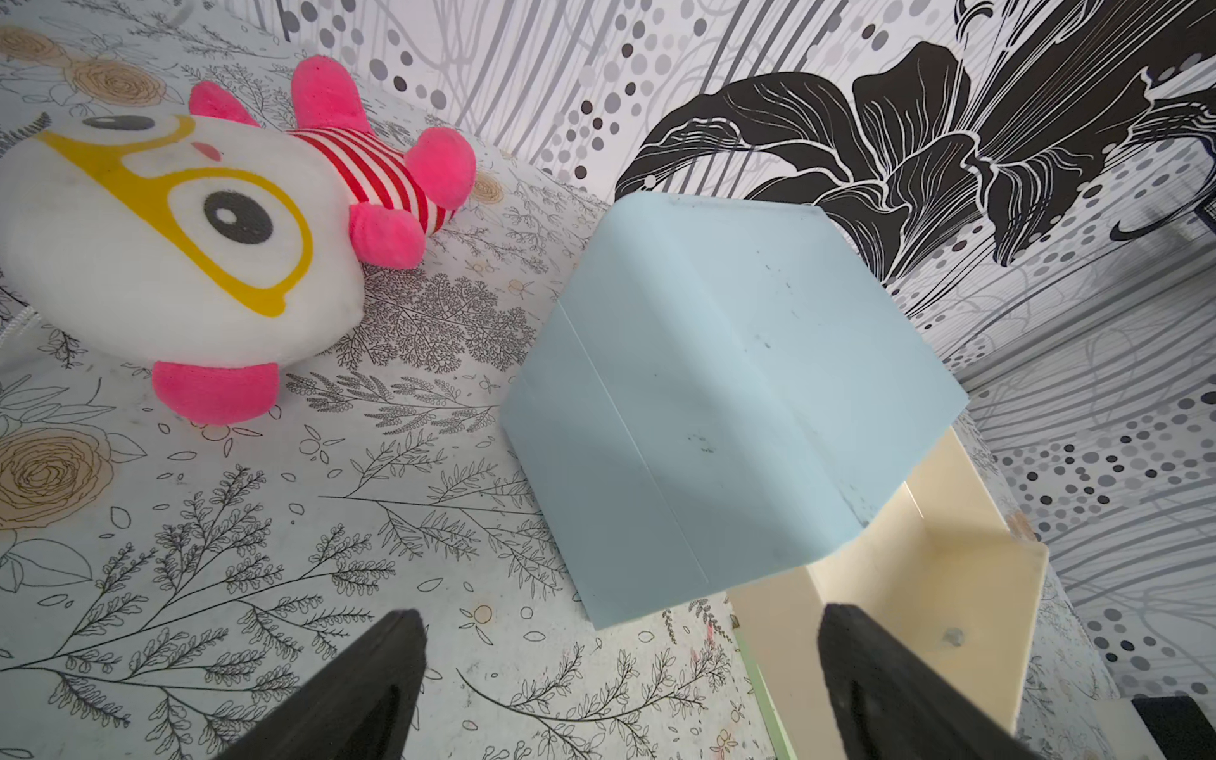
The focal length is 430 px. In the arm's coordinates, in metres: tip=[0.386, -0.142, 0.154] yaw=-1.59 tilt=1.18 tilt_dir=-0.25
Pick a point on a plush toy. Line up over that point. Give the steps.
Plush toy: pixel (187, 233)
Where the gripper would land: (461, 681)
Offset right in the image ≈ -0.145 m
Offset up in the image ≈ 0.123 m
Image right, in the arm's axes = (cos(yaw), sin(yaw)) = (cos(-1.59), sin(-1.59)) = (-0.019, -1.000)
Image up, in the arm's axes = (-sin(yaw), cos(yaw)) = (1.000, -0.019)
Move = offset right * image right + offset up * image up = -0.145 * (-0.019, -1.000) + 0.123 * (1.000, -0.019) = (0.126, 0.143) m
New position = tip + move = (0.386, -0.142) + (0.126, 0.143) = (0.512, 0.001) m
Distance to move = sqrt(0.126^2 + 0.143^2) = 0.191 m
Lined up before the move (within 0.02 m)? 0.191 >= 0.02, so no
